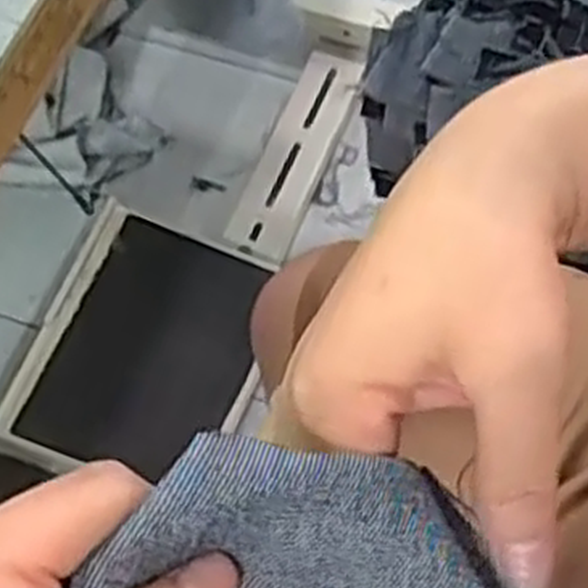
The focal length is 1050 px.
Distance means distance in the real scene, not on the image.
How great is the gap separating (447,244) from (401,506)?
0.064 meters

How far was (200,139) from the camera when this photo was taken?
4.160ft

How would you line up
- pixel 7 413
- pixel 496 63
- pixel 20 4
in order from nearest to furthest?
pixel 20 4 < pixel 496 63 < pixel 7 413

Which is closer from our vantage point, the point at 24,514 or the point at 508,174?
the point at 24,514

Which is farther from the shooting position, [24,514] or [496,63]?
[496,63]

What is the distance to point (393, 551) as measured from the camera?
0.247 meters

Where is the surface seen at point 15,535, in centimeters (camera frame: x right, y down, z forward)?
(-5.6, 4.9, 21.7)

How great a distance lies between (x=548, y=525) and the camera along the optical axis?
0.249 meters

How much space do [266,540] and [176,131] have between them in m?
1.057

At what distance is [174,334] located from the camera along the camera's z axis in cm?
104.9

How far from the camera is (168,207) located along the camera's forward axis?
1.235 meters

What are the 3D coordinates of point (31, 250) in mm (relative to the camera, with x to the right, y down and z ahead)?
(-295, -49, 1217)

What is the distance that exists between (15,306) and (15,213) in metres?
0.117

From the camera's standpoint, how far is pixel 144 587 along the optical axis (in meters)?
0.236

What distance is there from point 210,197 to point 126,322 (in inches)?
9.11

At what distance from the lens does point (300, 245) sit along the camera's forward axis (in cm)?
117.3

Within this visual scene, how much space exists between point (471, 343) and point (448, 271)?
1.8 centimetres

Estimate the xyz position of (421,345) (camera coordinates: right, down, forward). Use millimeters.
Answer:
(30, 12, 244)

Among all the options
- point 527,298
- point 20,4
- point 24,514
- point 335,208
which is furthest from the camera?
point 335,208

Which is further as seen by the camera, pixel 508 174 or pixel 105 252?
pixel 105 252

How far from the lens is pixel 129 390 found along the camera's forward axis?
3.362 feet

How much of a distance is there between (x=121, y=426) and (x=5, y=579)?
81.1cm

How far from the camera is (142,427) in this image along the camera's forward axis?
3.330ft
